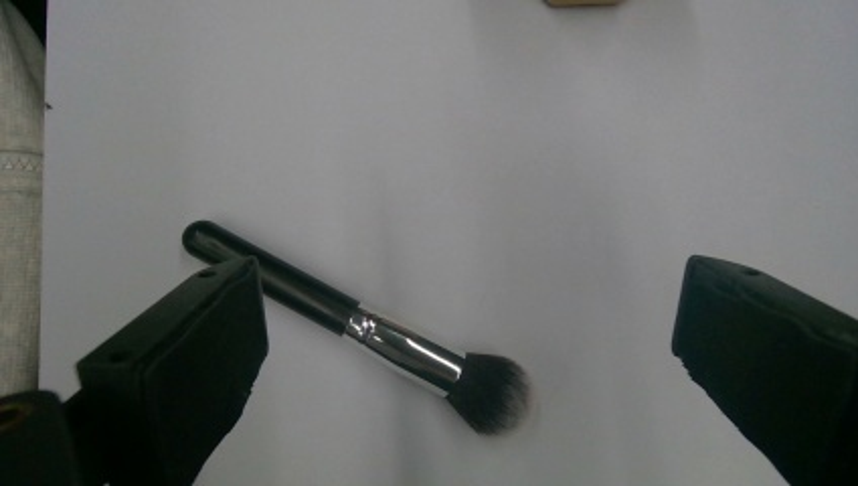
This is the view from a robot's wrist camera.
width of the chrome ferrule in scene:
1.6 cm
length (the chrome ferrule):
5.1 cm
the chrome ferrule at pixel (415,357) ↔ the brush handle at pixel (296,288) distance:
5.8 cm
